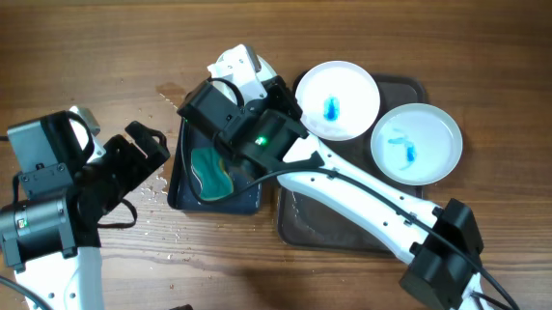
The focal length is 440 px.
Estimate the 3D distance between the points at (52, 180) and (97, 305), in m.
0.141
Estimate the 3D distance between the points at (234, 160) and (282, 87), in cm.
15.3
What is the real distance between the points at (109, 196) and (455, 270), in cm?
41.9
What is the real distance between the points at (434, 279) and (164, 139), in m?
0.437
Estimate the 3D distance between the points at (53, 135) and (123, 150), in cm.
11.1
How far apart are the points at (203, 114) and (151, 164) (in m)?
0.119
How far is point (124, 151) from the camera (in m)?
0.576
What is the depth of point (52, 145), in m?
0.461
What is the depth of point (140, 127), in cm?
59.3
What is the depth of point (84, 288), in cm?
41.3
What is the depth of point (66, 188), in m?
0.427
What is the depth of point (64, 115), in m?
0.486
